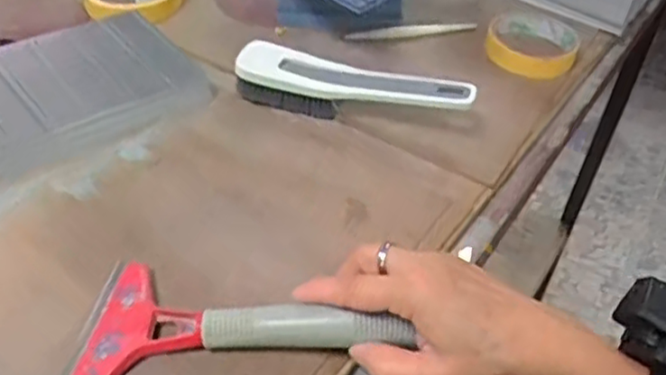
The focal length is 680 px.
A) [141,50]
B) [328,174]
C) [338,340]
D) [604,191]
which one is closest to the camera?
[338,340]

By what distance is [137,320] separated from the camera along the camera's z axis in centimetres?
39.9

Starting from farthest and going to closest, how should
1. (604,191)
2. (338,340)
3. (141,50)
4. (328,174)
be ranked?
(604,191) > (141,50) > (328,174) > (338,340)

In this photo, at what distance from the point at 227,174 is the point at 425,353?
230mm

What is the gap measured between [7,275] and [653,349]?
15.23 inches

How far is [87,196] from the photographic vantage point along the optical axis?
0.49 meters

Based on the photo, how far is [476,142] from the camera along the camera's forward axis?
0.57 meters

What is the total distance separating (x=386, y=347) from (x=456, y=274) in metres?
0.05

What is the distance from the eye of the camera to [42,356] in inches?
15.33

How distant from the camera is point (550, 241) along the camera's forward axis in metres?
1.22

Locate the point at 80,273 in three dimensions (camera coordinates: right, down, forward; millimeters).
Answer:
(-165, 56, 445)

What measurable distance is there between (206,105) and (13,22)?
0.21 metres

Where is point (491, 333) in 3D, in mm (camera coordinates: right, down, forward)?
(80, 74, 346)

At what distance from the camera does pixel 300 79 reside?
56.9 centimetres

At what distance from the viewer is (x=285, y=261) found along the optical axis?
45.9 centimetres

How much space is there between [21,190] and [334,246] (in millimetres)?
227

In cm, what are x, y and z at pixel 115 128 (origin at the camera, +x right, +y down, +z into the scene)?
(-17.1, -4.6, 53.6)

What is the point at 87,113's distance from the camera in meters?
0.54

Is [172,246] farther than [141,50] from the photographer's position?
No

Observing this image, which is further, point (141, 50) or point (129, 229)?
point (141, 50)

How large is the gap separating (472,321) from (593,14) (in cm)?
50.7

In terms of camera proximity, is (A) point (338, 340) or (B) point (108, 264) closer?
(A) point (338, 340)

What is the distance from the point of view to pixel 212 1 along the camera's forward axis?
715mm
